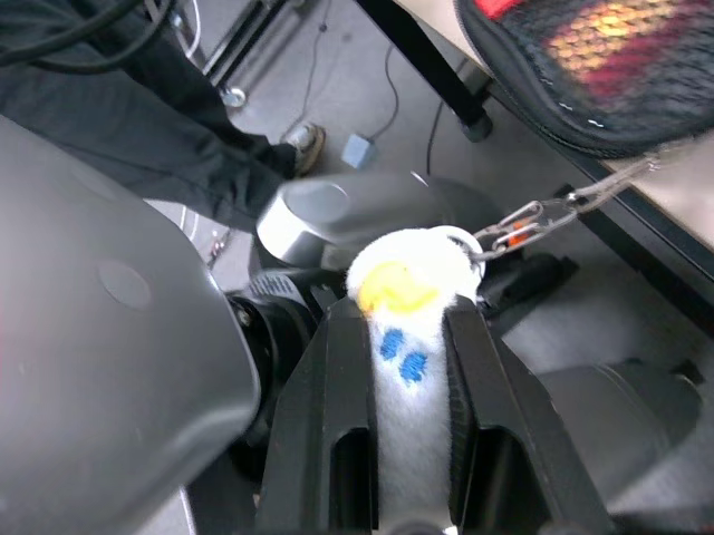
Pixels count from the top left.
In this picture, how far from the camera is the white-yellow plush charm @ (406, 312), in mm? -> The camera is 79 mm from the white-yellow plush charm @ (406, 312).
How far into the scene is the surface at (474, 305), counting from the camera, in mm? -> It's about 86 mm away.
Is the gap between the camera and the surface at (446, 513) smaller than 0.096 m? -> Yes
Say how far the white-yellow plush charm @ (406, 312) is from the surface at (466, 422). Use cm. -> My estimate is 2.3 cm.
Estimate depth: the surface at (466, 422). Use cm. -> Looks like 6.3 cm.
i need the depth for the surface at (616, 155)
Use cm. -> Somewhere near 15.6 cm.
